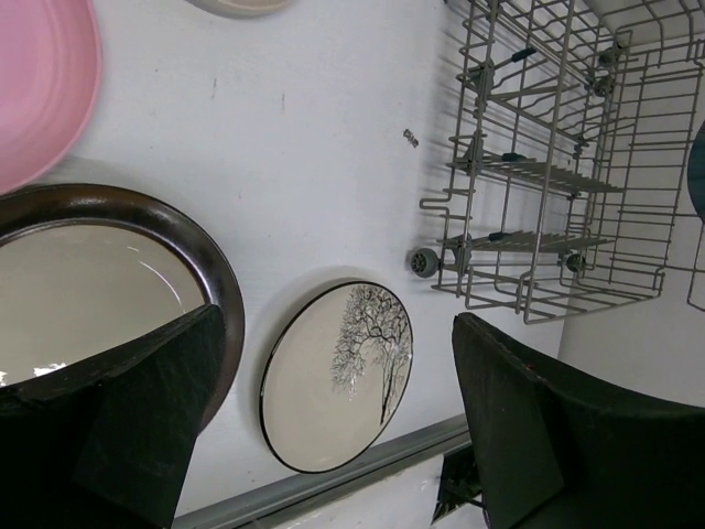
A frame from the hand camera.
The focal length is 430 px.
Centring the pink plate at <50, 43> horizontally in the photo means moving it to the right.
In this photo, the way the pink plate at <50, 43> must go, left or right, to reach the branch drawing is right.
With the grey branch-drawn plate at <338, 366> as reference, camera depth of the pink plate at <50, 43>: closer.
